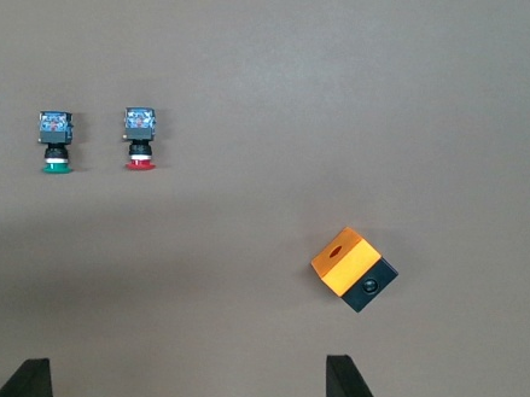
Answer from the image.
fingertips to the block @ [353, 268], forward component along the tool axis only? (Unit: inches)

15.7

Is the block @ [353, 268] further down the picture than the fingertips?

no

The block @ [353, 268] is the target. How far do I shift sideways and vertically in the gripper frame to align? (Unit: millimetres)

right 177, down 77

